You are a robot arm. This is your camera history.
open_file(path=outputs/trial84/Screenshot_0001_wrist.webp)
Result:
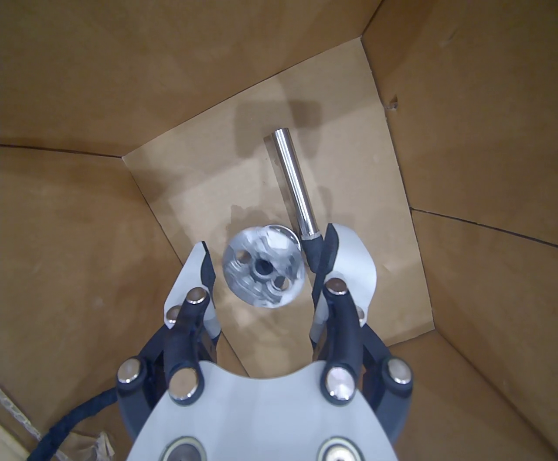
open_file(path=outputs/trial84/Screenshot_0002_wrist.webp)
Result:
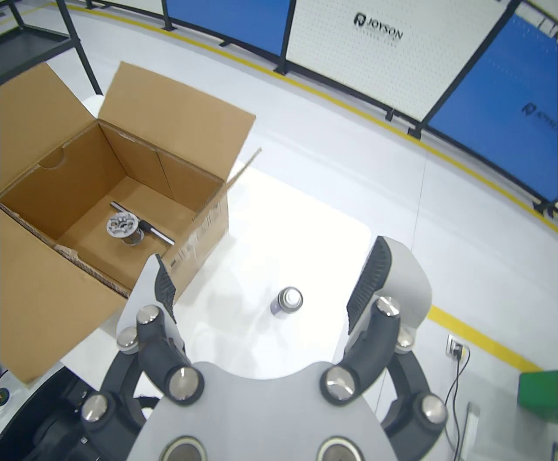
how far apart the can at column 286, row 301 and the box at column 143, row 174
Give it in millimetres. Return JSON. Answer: {"value_mm": 420}
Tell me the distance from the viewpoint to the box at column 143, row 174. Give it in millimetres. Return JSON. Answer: {"value_mm": 476}
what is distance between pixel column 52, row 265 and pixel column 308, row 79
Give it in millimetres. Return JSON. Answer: {"value_mm": 2533}
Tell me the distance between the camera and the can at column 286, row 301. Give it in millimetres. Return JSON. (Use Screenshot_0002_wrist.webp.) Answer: {"value_mm": 350}
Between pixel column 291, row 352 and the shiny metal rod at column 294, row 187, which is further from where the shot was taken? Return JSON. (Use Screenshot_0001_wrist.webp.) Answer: {"value": "pixel column 291, row 352"}
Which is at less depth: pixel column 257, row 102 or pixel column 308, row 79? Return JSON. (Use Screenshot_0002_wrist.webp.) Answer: {"value": "pixel column 257, row 102"}
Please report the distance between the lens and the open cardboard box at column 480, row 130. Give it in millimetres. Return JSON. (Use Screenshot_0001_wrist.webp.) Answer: {"value_mm": 88}
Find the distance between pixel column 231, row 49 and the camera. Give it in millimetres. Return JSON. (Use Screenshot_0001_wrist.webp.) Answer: {"value_mm": 102}
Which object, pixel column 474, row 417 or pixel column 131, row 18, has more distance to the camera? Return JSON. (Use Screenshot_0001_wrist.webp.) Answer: {"value": "pixel column 474, row 417"}
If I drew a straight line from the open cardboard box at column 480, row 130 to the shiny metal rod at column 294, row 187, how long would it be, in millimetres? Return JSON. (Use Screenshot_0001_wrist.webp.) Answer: {"value_mm": 116}
